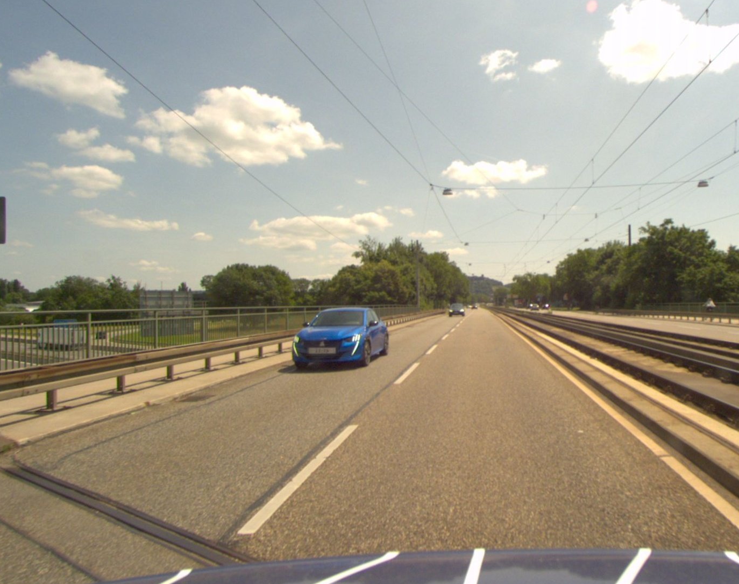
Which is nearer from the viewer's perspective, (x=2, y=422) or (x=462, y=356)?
(x=2, y=422)

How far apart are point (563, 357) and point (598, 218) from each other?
18737mm

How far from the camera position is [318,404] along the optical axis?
8527mm

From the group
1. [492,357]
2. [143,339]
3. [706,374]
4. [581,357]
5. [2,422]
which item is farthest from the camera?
[143,339]

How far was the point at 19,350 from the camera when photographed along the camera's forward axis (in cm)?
1196

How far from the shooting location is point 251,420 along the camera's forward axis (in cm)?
769

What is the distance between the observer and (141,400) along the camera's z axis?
30.9 ft

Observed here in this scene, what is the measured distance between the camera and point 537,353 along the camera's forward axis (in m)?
14.3

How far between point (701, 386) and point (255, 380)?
30.3 feet

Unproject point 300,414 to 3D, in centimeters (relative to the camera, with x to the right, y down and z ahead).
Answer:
(-93, 186, 780)

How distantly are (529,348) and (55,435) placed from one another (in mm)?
12601

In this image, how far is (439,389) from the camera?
29.5 ft

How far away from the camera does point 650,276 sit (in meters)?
53.6

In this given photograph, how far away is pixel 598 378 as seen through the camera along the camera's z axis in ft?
28.9

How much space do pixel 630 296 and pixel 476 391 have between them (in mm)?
60424

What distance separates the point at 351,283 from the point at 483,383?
69.8 m

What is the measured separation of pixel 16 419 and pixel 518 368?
905cm

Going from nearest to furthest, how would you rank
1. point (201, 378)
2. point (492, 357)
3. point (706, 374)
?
point (706, 374), point (201, 378), point (492, 357)

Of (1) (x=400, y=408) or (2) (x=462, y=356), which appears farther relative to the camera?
(2) (x=462, y=356)

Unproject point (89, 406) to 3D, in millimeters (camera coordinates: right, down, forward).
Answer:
(-4292, 1854, 9080)

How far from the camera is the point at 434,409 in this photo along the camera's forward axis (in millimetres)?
7401

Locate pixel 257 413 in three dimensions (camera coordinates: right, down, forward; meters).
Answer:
(-1.60, 1.89, 8.13)

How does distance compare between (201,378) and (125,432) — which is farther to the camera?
(201,378)
